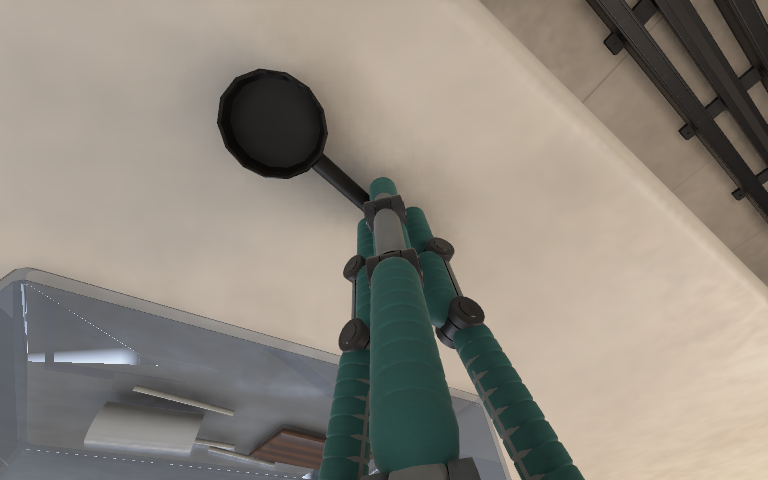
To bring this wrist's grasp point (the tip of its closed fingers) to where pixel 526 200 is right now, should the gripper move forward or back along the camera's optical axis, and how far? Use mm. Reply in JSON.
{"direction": "forward", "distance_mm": 35}

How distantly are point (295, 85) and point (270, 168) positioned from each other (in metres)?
0.041

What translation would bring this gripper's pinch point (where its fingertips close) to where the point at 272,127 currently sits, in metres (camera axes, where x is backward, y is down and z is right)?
(0.031, -0.044, -0.058)

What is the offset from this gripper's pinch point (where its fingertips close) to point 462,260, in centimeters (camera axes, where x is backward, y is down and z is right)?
(-6.4, 2.7, 6.0)

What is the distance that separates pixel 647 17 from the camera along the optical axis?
31.79 inches

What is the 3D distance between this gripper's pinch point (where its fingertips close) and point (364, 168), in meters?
0.039

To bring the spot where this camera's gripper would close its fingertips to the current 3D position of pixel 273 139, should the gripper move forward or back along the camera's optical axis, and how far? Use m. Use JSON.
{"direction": "back", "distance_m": 0.028}

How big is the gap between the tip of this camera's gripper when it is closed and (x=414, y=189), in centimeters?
3.6

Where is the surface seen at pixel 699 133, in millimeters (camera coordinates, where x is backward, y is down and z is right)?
(-1001, -358, 1060)

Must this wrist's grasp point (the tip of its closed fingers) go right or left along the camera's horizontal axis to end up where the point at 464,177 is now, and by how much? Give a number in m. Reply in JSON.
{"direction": "right", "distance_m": 0.050}

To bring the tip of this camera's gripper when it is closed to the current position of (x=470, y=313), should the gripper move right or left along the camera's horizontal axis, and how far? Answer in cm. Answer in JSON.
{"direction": "right", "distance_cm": 3.1}

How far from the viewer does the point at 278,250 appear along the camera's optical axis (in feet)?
0.718

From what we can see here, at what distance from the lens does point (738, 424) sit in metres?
0.521

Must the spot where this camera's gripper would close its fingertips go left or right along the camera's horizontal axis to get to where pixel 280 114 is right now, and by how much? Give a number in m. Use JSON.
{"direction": "left", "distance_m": 0.053}

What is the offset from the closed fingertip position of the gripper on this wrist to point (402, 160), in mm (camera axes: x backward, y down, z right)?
(-10, -39, 8)

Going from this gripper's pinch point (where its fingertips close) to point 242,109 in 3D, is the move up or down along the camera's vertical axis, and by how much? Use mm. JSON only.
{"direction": "up", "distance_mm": 50}

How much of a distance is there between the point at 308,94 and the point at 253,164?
0.043m

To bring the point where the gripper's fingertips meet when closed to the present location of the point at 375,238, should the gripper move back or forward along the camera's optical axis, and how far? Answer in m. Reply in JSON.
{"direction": "back", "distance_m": 0.055}

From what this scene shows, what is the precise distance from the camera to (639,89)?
92.9 cm

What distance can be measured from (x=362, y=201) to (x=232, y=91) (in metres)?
0.080
